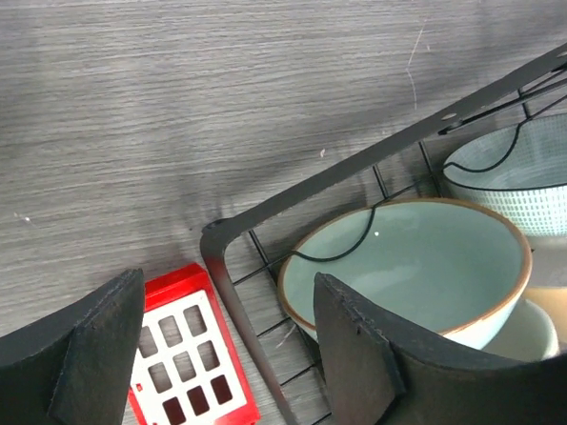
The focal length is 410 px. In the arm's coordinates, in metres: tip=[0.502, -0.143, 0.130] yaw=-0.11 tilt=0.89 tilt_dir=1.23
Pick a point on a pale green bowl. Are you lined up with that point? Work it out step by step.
Pale green bowl: at (440, 262)
Where the gripper would land if it went straight down: (182, 254)
Offset right in the image ≈ 0.128 m
Offset up in the image ≈ -0.003 m
Image right, in the arm's axes = (cos(yaw), sin(yaw)) = (cos(-0.11), sin(-0.11)) = (0.994, -0.110)
Image up, in the arm's axes = (-sin(yaw), cos(yaw)) = (0.110, 0.994)
Move = offset right × image right + offset up × image up = 0.128 × (0.994, -0.110) + (-0.003) × (0.110, 0.994) = (0.127, -0.017) m
New position = tip + move = (0.502, -0.143) + (0.127, -0.017) = (0.629, -0.160) m
Length of the move = √(0.127² + (-0.017)²) = 0.128 m
Lined up (within 0.02 m)? 0.128 ≥ 0.02, so no
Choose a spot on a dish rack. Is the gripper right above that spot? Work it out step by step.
Dish rack: at (550, 95)
Where the gripper would land if it went straight down: (182, 254)
Offset right in the image ≈ 0.279 m
Offset up in the image ≈ 0.114 m
Image right, in the arm's axes = (cos(yaw), sin(yaw)) = (cos(-0.11), sin(-0.11)) = (0.994, -0.110)
Image up, in the arm's axes = (-sin(yaw), cos(yaw)) = (0.110, 0.994)
Move = offset right × image right + offset up × image up = 0.279 × (0.994, -0.110) + 0.114 × (0.110, 0.994) = (0.290, 0.083) m
New position = tip + move = (0.502, -0.143) + (0.290, 0.083) = (0.792, -0.060) m
Length of the move = √(0.290² + 0.083²) = 0.302 m
Lined up (within 0.02 m)? 0.302 ≥ 0.02, so no
